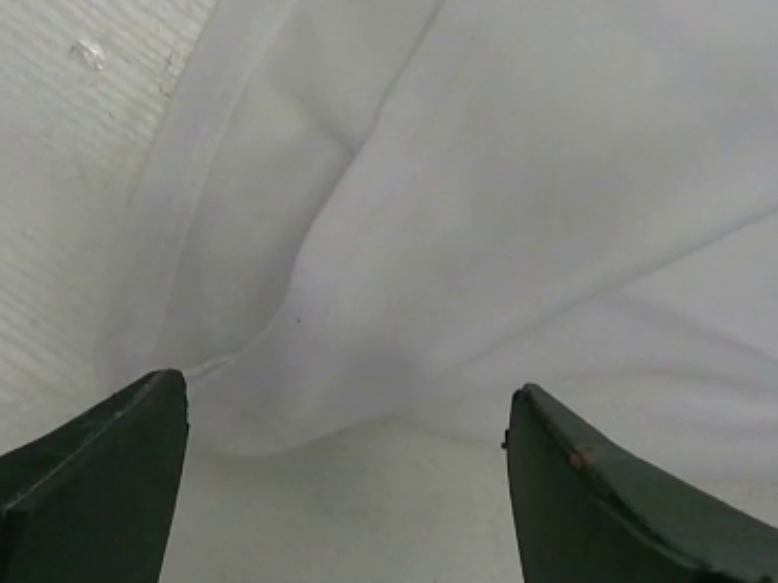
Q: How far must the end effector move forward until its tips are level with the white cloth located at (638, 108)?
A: 11.3 centimetres.
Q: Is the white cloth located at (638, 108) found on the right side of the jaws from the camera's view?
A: Yes.
